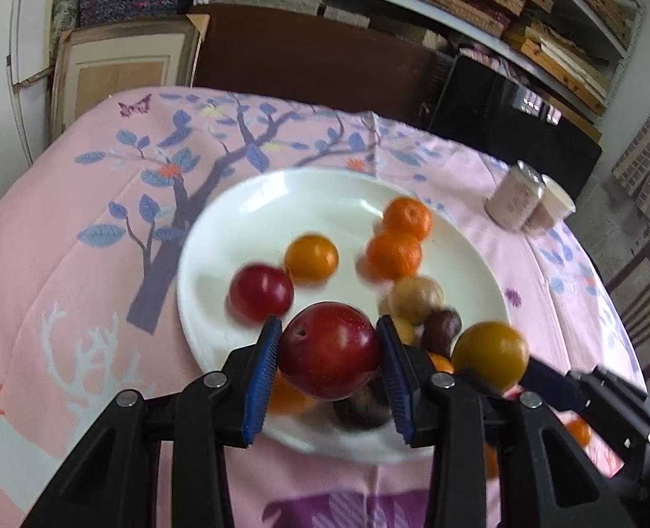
From the viewpoint of this photo, the point at <466, 388> is 7.2 centimetres away.
From the viewpoint of this photo, the point at <399, 455> is 12.8 centimetres away.
From the viewpoint of this photo, the red plum located at <330, 351> is 10.2 centimetres away.
From the viewpoint of this photo, the point at <235, 35> is 75.1 centimetres away.
From the viewpoint of this photo, the point at <450, 231> is 27.8 centimetres away.
